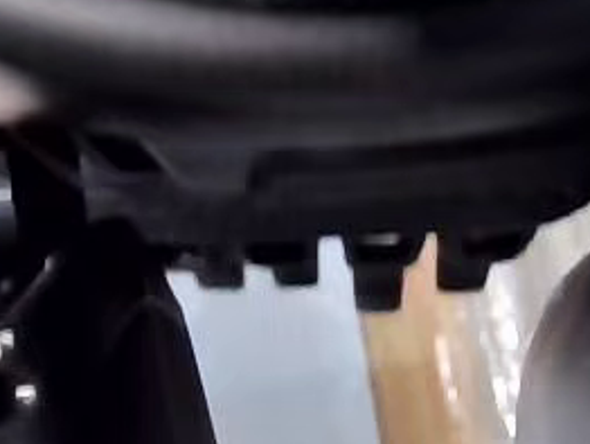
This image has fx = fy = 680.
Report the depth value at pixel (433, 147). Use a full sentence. The distance between the camera and pixel (433, 147) comes out to 2.6 inches.
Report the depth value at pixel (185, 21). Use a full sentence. The distance between the camera and pixel (185, 21) comes out to 2.1 inches.
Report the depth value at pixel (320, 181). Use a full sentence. The distance between the camera and pixel (320, 181) comes out to 2.8 inches.
